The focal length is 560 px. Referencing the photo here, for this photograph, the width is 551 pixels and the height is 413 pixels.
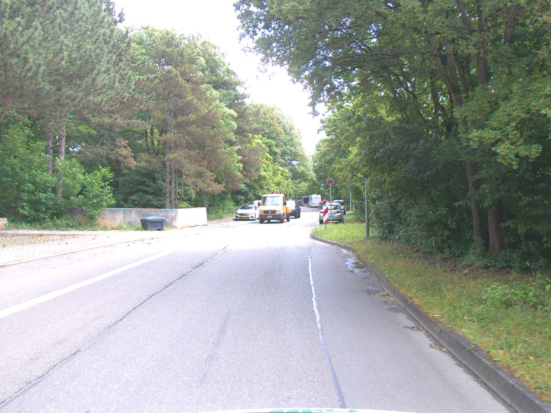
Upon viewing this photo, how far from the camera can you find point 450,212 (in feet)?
39.4

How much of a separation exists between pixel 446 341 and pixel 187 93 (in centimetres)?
3332

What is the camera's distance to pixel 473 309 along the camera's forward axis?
6488 millimetres

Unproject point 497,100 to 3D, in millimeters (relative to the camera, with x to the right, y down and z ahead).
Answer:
(3223, -1474, 8031)

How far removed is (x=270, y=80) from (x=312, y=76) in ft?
14.9

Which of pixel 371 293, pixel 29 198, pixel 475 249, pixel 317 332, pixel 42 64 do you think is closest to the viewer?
pixel 317 332

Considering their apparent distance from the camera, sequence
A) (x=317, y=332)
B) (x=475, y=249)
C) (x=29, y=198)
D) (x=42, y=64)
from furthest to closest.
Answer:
(x=29, y=198)
(x=42, y=64)
(x=475, y=249)
(x=317, y=332)

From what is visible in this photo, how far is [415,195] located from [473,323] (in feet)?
27.9

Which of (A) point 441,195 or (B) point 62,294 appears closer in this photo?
(B) point 62,294

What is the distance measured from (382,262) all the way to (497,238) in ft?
9.45

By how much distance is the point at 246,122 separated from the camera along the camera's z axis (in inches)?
2070

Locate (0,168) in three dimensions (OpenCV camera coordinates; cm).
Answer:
(-1352, -177, 2759)

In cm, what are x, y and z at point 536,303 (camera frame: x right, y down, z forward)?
(317, 113, 671)

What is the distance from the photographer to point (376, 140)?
14.7m

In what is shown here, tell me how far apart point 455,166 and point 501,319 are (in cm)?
604

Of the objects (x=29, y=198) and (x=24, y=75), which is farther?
(x=29, y=198)

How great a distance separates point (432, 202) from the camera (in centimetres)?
1245

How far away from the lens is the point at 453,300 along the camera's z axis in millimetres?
7175

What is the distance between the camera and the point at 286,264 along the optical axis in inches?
552

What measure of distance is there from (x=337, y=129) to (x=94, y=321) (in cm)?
2954

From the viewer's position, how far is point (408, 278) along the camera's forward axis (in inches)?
375

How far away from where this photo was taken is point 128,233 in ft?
85.0

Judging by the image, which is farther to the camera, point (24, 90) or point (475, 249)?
point (24, 90)
